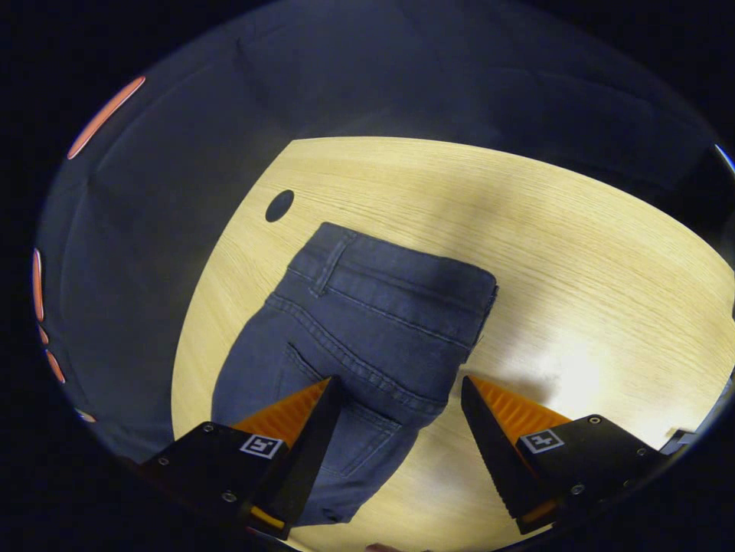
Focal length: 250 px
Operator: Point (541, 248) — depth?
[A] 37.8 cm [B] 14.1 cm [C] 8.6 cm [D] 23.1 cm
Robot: B
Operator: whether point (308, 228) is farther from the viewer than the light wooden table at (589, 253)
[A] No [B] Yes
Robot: B
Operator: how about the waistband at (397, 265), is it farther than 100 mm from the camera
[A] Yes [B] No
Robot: A
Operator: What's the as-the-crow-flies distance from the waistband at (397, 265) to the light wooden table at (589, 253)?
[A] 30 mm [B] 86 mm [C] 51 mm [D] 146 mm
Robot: D
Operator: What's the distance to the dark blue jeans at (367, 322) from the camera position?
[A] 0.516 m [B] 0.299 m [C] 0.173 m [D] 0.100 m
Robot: C
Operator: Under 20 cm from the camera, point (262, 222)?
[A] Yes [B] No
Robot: B
